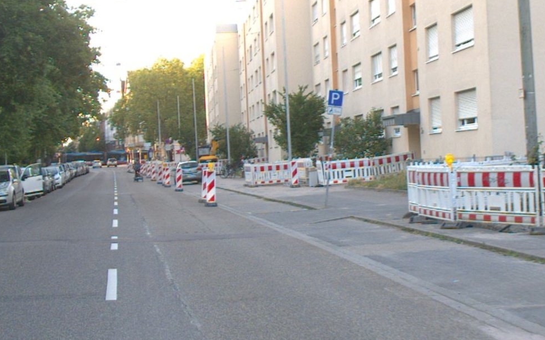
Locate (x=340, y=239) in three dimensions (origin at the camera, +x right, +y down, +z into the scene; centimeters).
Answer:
(128, 123, 1675)

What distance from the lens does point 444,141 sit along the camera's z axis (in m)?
34.9

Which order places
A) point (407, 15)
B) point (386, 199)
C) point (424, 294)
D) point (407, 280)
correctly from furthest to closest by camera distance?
1. point (407, 15)
2. point (386, 199)
3. point (407, 280)
4. point (424, 294)

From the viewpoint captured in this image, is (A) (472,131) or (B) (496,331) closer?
(B) (496,331)

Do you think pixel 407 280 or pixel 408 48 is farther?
pixel 408 48

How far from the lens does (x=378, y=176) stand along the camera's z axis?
1554 inches

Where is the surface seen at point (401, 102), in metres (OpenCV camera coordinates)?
(5.96, -2.95, 41.28)

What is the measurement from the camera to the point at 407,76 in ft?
132

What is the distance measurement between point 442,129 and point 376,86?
1106cm

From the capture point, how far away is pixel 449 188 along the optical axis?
17.0 metres

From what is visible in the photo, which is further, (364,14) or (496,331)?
(364,14)

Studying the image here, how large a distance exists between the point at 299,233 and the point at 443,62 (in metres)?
17.6

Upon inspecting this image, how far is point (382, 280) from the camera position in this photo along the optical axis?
1124 cm

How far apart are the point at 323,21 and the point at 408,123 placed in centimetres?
2354

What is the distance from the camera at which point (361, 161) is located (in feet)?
130

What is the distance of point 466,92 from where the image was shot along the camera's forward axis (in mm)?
32520

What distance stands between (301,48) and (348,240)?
5093 cm

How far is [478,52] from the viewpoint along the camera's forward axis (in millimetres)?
30519

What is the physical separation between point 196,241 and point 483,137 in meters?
15.6

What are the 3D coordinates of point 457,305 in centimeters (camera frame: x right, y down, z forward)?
(191, 133, 923)

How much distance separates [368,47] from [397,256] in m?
34.7

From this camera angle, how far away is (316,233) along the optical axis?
60.5 ft

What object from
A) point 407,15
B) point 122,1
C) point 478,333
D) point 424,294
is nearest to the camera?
point 478,333
